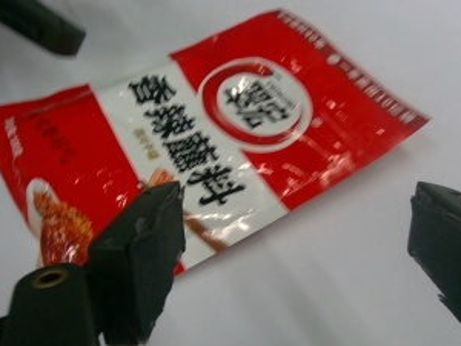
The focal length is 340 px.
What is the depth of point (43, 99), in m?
0.22
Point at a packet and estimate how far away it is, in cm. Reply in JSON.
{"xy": [251, 120], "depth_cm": 20.7}
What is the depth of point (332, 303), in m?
0.16
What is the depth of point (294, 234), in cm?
18.2
